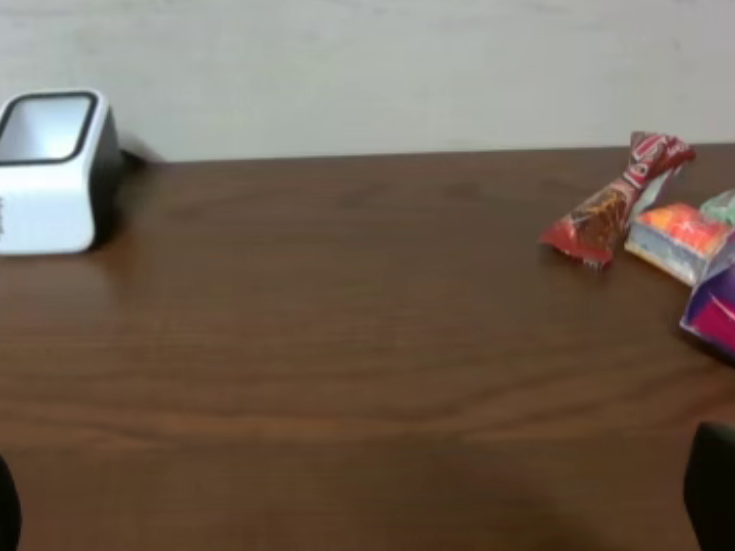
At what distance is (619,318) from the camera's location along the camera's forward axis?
1.315 feet

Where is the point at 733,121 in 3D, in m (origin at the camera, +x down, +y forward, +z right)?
(-0.139, 0.608, 0.329)

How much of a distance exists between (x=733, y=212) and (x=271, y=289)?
1.000ft

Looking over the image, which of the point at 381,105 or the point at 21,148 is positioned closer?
the point at 21,148

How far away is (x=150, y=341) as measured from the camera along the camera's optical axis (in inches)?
15.26

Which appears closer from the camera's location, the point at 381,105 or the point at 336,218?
the point at 336,218

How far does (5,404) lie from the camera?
1.128 ft

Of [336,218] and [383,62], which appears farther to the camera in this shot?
[383,62]

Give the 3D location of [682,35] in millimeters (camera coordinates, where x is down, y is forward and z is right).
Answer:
(-202, 566, 266)

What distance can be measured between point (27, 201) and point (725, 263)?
0.43 metres

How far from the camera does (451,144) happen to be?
61.3 centimetres

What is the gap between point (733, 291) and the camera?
0.33 m

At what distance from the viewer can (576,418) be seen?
0.33 meters

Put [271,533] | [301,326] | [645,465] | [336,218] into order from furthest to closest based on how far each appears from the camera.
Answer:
[336,218], [301,326], [645,465], [271,533]

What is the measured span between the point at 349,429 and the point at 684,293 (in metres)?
0.23

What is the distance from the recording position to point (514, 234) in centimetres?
48.5

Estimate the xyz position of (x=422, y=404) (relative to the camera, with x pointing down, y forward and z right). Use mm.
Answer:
(66, 343, 28)

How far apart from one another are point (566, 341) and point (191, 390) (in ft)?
0.69

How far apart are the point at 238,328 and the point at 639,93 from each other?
41.8cm

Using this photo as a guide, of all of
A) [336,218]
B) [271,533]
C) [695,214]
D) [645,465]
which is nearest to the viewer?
[271,533]

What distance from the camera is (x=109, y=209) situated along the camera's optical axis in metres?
0.52

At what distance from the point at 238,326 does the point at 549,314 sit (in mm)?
187

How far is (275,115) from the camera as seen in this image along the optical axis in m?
0.59
